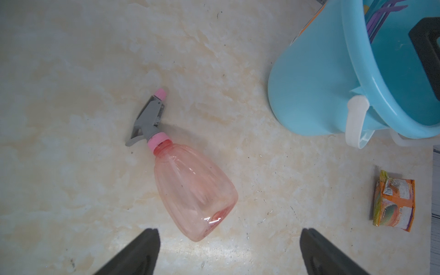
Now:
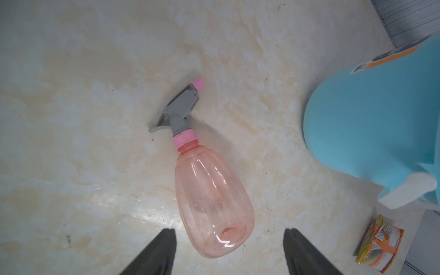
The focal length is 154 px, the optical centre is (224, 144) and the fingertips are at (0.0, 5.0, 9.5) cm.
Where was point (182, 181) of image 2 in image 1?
[163, 181]
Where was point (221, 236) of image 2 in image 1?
[211, 220]
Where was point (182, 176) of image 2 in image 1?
[162, 176]
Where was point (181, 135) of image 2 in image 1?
[153, 138]
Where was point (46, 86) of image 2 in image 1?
[31, 131]
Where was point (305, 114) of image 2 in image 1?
[268, 94]
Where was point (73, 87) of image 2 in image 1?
[54, 125]
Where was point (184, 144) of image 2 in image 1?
[157, 145]
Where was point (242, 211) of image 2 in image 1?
[230, 195]
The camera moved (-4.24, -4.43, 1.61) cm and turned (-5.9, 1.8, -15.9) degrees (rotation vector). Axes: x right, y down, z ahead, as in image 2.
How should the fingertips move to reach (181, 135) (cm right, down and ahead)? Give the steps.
Same point in image 1: (153, 138)
Lens distortion: small
Without the rotation = (153, 138) rotated by (5.9, -1.8, 15.9) degrees = (153, 101)
Parallax in y = 101 - 135 = -34 px
Pixels from centre = 101 - 144 = -43 px
Depth = (focal length · move down - pixels from centre · move ahead) / parallax = (154 · (-4.43) - (-43) · 1.61) / (-34) = (-682.22 - (-69.23)) / (-34) = -612.99 / (-34) = 18.0 cm
Right of the camera = (x - centre x) · depth / focal length = (181 - 224) · 18.0 / 154 = -5.0 cm
Down from the camera = (y - centre y) · depth / focal length = (135 - 144) · 18.0 / 154 = -1.1 cm
Offset = (right, down, depth) - fingertips = (-5.0, -1.1, 18.0) - (0.0, 5.0, 9.5) = (-5.0, -6.1, 8.5) cm
Between the fingers? no
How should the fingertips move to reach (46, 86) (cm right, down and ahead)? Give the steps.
Same point in image 1: (31, 131)
Lens distortion: small, but non-square pixels can throw off triangulation
Estimated depth ≈ 16.1 cm
Right of the camera ≈ -18.7 cm
Down from the camera ≈ -5.7 cm
Offset = (right, down, depth) - fingertips = (-18.7, -5.7, 16.1) - (0.0, 5.0, 9.5) = (-18.7, -10.7, 6.6) cm
Between the fingers? no
